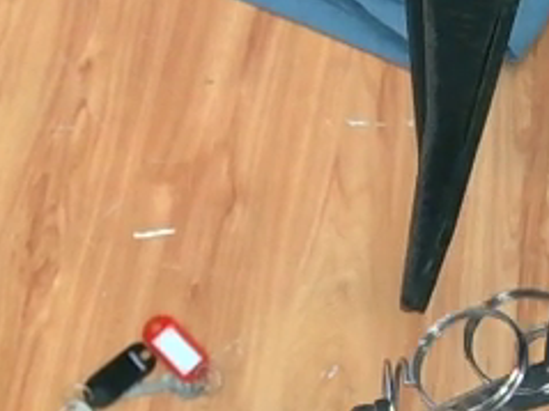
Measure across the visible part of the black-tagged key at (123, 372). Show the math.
Real size ≈ 4.6 cm
Opposite edges: (86, 401), (150, 352)
Apparent size = √((150 − 86)² + (401 − 352)²) = 81 px
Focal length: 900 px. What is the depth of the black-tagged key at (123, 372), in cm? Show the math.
Depth = focal length × real size ÷ apparent size = 900 × 4.6 ÷ 81 = 51.1 cm
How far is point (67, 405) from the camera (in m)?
0.527
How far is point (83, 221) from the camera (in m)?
0.562
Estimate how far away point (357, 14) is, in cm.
57.4
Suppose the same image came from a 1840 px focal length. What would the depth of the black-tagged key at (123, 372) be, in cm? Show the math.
Depth = focal length × real size ÷ apparent size = 1840 × 4.6 ÷ 81 = 104.5 cm
